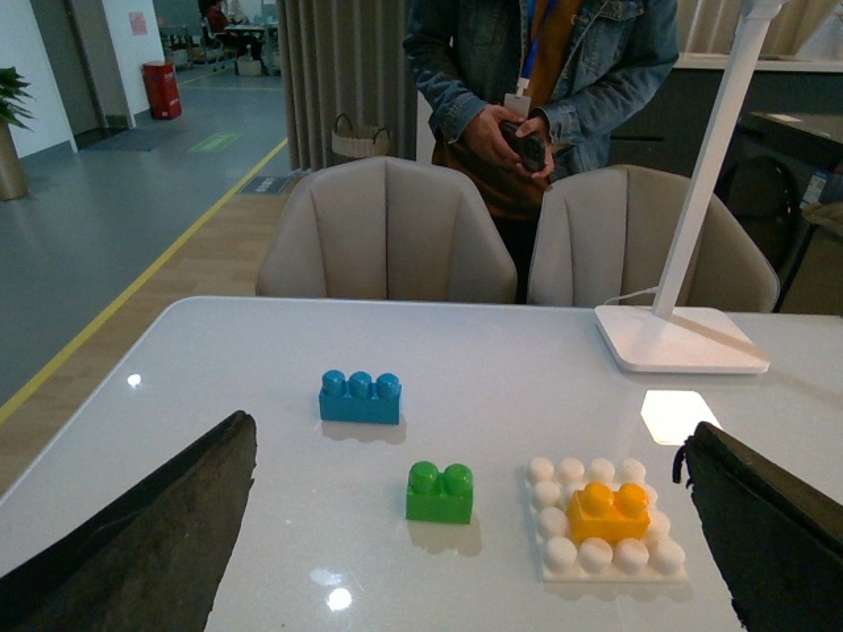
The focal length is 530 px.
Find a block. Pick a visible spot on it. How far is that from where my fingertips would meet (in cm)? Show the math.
Where the fingertips would meet: at (466, 433), depth ≈ 10.2 cm
Block: at (358, 400), depth ≈ 61.5 cm
Forward = object depth - fingertip depth = 61.5 - 10.2 = 51.3 cm
Right of the fingertips ≈ -8.0 cm
Down from the fingertips ≈ 7.0 cm
Distance = √(forward² + right² + down²) = √(51.3² + (-8.0)² + 7.0²) = 52.4 cm
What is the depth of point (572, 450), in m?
0.61
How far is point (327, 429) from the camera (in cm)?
62.9
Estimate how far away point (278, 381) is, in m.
0.71
